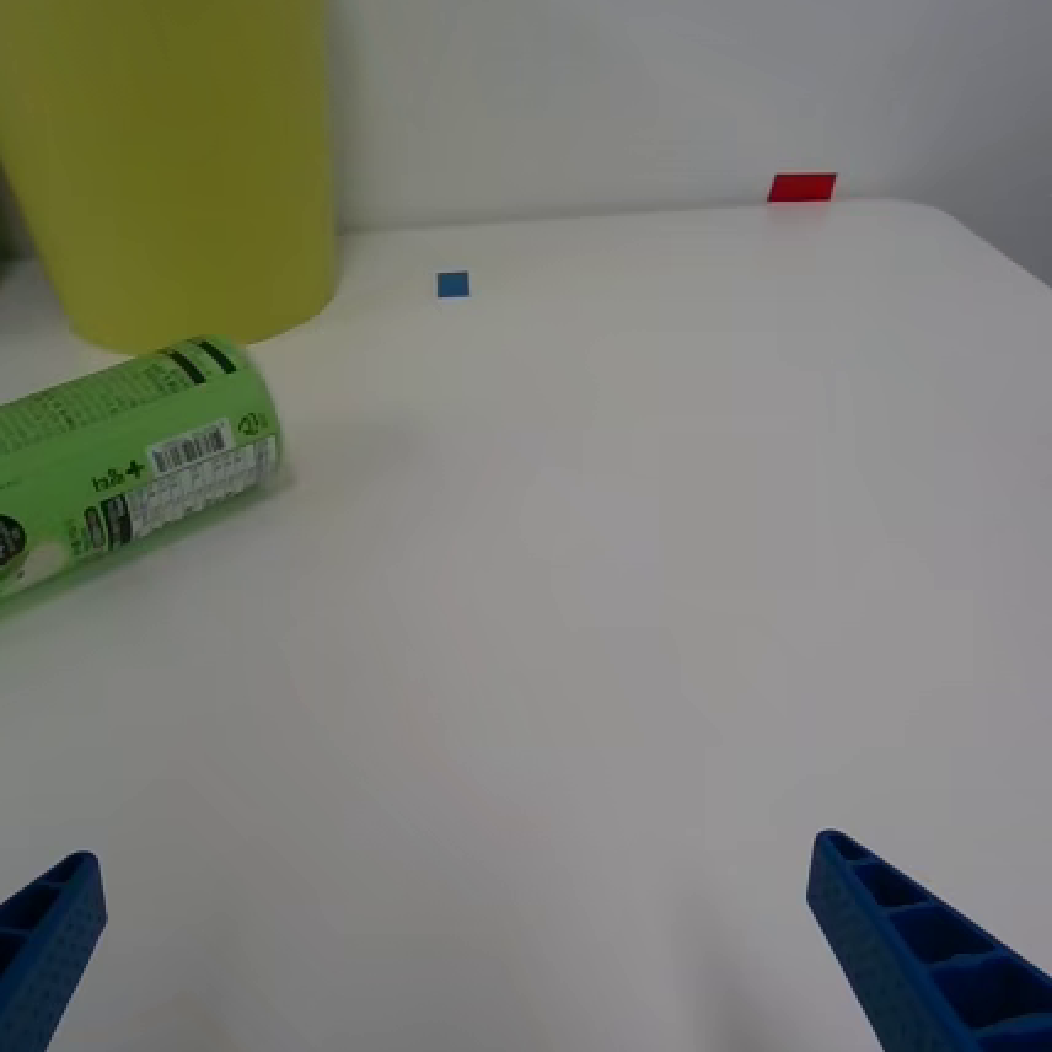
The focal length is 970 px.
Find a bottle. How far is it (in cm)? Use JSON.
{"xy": [84, 495], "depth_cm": 34.1}
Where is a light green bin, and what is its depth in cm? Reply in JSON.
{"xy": [170, 102], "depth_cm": 43.0}
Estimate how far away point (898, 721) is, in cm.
29.4
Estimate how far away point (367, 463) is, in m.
0.424
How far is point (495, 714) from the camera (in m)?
0.304
